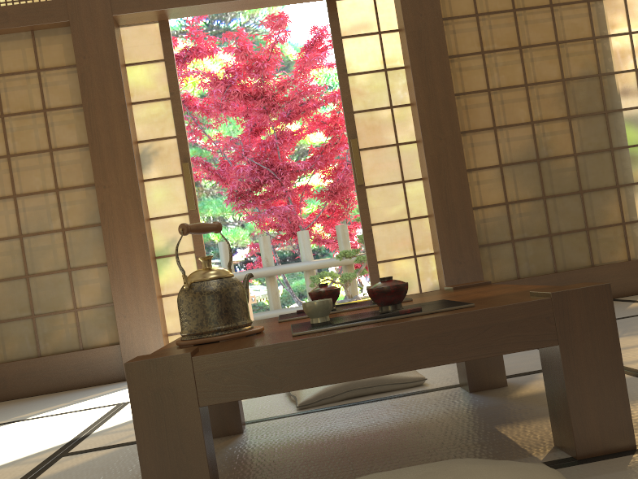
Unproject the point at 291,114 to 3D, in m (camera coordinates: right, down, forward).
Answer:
(-0.29, -1.33, 7.72)

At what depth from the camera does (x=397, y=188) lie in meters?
4.76

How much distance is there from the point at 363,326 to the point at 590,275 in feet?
11.7

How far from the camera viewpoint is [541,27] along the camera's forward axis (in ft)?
15.6

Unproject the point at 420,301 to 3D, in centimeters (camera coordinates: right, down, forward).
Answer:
(29, 18, 203)

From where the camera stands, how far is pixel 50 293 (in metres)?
4.51

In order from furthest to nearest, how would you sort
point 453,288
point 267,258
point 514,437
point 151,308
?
point 267,258 → point 151,308 → point 453,288 → point 514,437

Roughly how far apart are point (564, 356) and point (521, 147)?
3.45m

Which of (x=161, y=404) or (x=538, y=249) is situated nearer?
(x=161, y=404)

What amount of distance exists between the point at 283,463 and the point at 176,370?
0.54 m

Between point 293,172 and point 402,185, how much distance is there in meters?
3.06

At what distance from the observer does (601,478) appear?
1.32m

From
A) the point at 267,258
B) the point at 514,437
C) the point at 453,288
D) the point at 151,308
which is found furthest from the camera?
the point at 267,258

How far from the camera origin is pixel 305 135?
359 inches

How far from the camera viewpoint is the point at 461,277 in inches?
179

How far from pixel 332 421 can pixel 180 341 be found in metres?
0.68

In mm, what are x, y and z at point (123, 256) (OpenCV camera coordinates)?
(-1193, 106, 4455)

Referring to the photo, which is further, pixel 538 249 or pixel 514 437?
pixel 538 249

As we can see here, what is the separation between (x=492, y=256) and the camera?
4659mm

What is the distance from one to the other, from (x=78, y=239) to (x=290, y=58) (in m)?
7.17

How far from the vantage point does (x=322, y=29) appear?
8.61 meters

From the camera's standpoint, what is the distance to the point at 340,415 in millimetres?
2293

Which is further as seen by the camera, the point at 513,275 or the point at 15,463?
the point at 513,275
